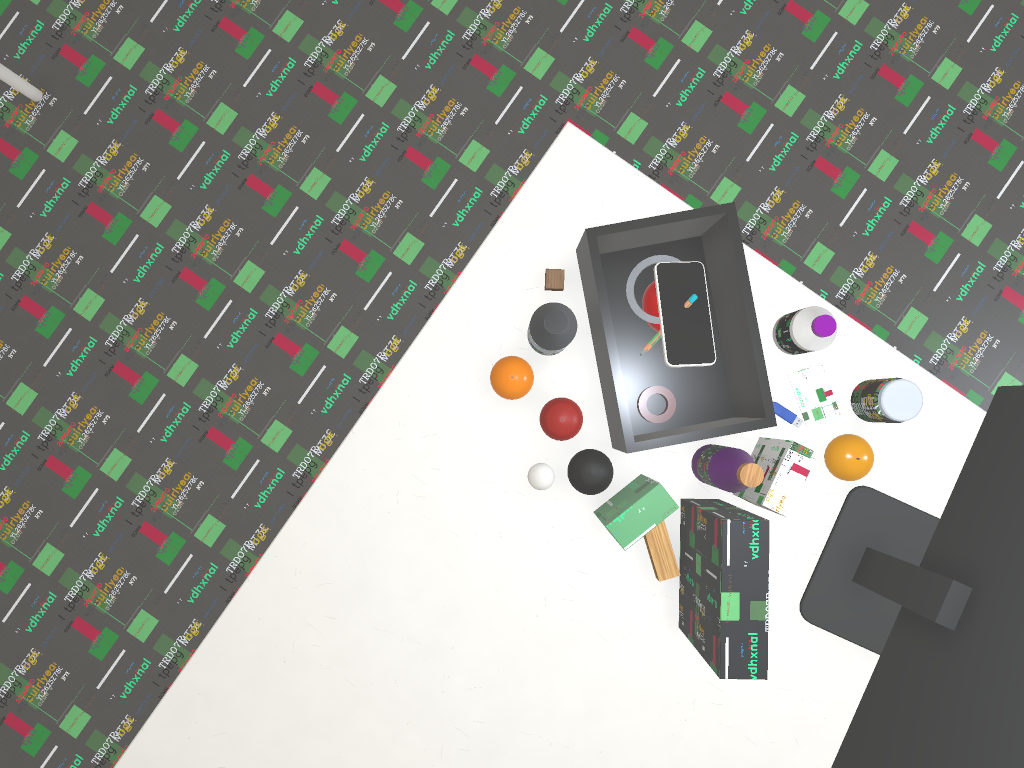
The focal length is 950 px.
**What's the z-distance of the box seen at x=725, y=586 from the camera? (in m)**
1.1

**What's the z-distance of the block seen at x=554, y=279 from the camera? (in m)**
1.4

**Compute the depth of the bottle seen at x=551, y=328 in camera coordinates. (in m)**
1.2

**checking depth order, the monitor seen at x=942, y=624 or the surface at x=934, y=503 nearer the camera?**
monitor seen at x=942, y=624

